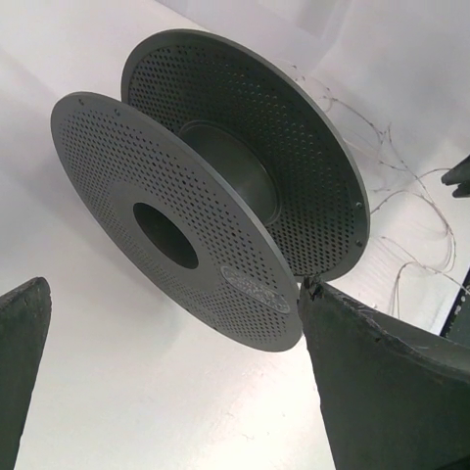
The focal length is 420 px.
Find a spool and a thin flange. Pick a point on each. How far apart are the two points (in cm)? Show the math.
Spool: at (232, 131), depth ≈ 24.0 cm
Thin flange: at (195, 78), depth ≈ 23.3 cm
Difference across the image ≈ 3.5 cm
Depth difference = 24.0 - 23.3 = 0.7 cm
Total distance = sqrt(difference across the image^2 + depth difference^2) = sqrt(3.5^2 + 0.7^2) = 3.6 cm
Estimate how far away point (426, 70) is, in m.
0.50
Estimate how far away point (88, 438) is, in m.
0.31
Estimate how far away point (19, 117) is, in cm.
37.0
